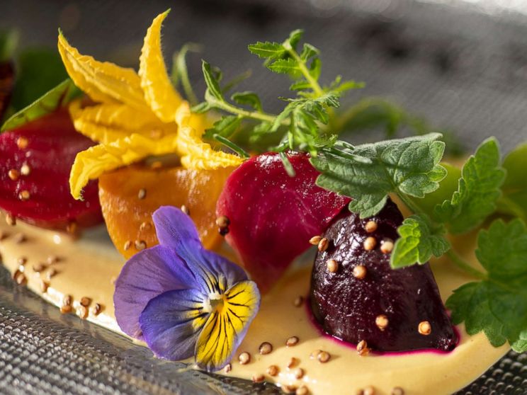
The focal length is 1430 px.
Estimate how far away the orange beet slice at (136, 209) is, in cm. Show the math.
Opposite edges: (98, 181), (234, 167)
Actual size ≈ 2.6 cm
Size in the image = √((234 − 98)² + (181 − 167)²) = 137 px
Distance = focal length × actual size ÷ size in the image = 1430 × 2.6 ÷ 137 = 27.1 cm
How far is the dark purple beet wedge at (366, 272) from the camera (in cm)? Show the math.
Opposite edges: (388, 200), (388, 353)
Actual size ≈ 2.6 cm
Size in the image = 353 − 200 = 153 px
Distance = focal length × actual size ÷ size in the image = 1430 × 2.6 ÷ 153 = 24.3 cm
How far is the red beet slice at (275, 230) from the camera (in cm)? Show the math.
Opposite edges: (234, 249), (315, 168)
Actual size ≈ 2.1 cm
Size in the image = √((315 − 234)² + (249 − 168)²) = 115 px
Distance = focal length × actual size ÷ size in the image = 1430 × 2.1 ÷ 115 = 26.1 cm
